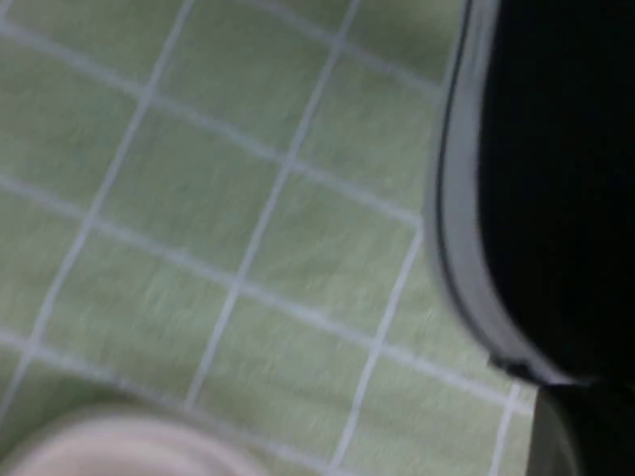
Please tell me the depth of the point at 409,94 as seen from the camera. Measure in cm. It's roughly 24.0 centimetres from the lens.
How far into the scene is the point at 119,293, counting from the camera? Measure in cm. 21.5 centimetres.
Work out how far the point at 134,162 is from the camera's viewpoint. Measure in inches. Estimated at 8.7 inches.
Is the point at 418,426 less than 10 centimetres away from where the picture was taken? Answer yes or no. no
